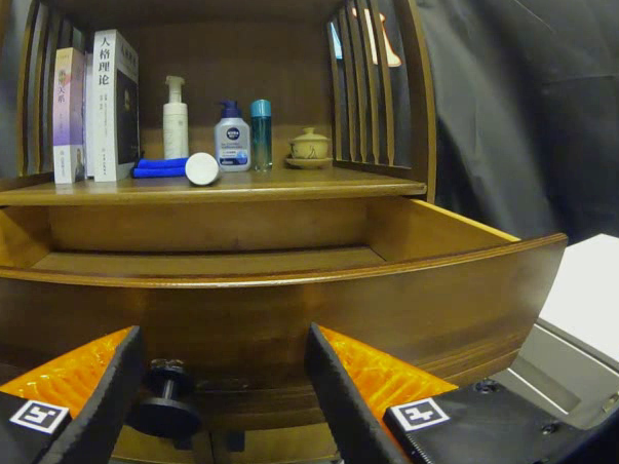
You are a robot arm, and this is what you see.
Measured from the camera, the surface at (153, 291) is 0.130 meters away.
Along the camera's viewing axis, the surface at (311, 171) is 0.542 meters out.
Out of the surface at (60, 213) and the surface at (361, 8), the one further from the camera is the surface at (361, 8).
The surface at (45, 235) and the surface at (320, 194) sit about 0.387 meters from each other.
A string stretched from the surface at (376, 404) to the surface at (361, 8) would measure 0.595 meters.
